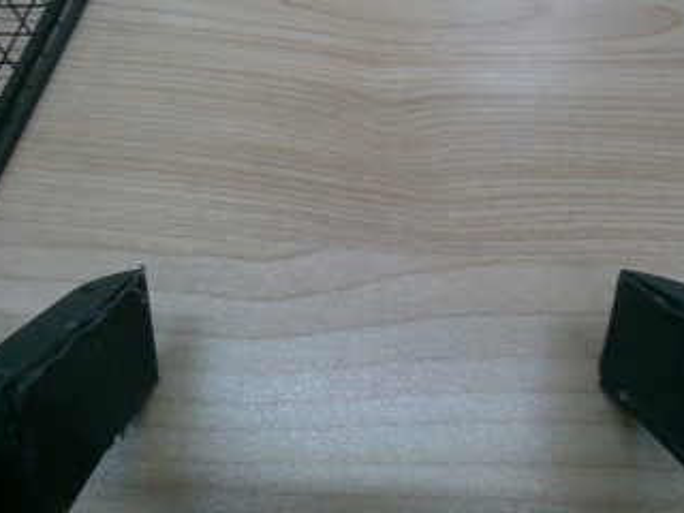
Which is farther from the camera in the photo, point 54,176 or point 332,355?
point 54,176

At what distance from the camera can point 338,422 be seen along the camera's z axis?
9.1 centimetres

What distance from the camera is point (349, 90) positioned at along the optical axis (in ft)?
0.430

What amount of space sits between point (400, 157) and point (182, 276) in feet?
0.202

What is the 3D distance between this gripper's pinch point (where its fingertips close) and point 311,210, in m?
0.025

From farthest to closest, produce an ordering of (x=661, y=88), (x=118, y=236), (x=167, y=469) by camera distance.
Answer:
(x=661, y=88)
(x=118, y=236)
(x=167, y=469)

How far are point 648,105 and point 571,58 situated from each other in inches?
1.00

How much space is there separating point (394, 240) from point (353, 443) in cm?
4.6

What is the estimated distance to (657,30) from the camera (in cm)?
14.4

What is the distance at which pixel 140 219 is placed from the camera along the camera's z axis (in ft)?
0.366

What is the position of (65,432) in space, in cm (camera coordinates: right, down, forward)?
(-3.6, 2.3, 6.0)

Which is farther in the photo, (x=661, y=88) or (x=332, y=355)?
(x=661, y=88)

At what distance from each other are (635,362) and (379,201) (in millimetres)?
63

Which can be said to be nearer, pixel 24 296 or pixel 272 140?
pixel 24 296

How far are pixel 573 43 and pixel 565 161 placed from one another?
4.6 cm

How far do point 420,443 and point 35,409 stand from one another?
65mm

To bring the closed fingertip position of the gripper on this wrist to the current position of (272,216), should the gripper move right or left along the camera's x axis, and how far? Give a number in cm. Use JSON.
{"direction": "left", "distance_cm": 2.4}

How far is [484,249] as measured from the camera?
109 millimetres

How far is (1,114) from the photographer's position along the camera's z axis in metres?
0.121

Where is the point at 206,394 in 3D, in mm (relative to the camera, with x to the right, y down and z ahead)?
(-28, 28, 93)

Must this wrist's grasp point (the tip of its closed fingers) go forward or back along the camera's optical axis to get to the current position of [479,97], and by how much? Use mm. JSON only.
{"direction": "forward", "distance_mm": 18}

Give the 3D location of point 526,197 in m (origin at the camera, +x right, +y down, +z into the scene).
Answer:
(0.046, -0.015, 0.115)

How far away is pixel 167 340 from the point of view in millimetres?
98

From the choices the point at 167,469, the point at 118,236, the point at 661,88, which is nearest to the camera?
the point at 167,469

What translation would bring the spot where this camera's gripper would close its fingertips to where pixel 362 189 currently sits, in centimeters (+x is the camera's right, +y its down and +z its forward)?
(-0.2, -2.5, 0.3)

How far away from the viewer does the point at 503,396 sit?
9.4 centimetres

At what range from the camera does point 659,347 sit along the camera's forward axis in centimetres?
7.3
